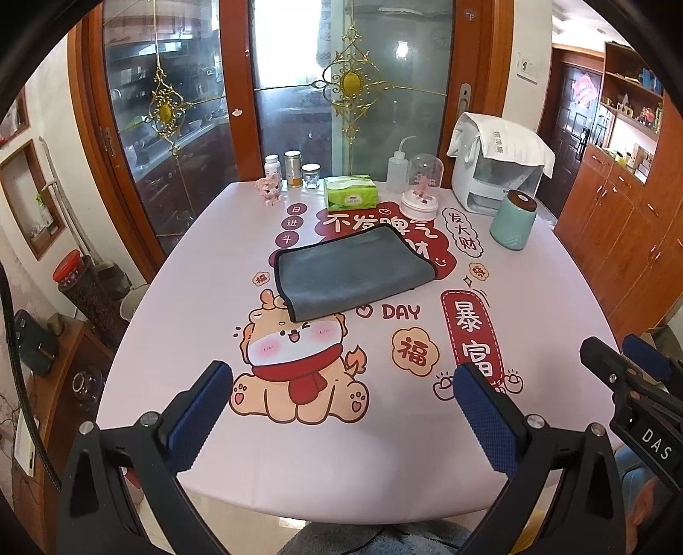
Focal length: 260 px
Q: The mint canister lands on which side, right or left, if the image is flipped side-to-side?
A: Left.
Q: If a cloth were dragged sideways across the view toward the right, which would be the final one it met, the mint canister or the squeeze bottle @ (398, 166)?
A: The mint canister.
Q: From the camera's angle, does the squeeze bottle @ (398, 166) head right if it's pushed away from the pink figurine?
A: Yes.
